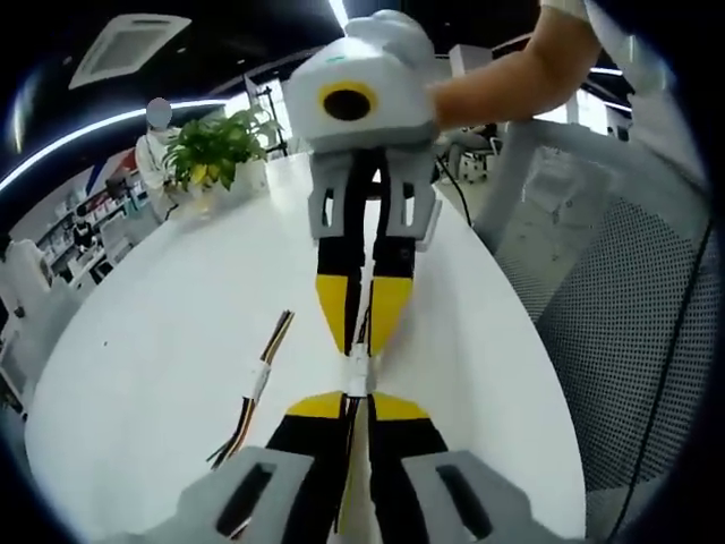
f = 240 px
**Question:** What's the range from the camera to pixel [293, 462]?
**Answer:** around 5.0 centimetres

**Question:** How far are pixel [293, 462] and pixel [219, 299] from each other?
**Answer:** around 26.8 centimetres

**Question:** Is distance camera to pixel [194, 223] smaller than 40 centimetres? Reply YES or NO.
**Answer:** NO

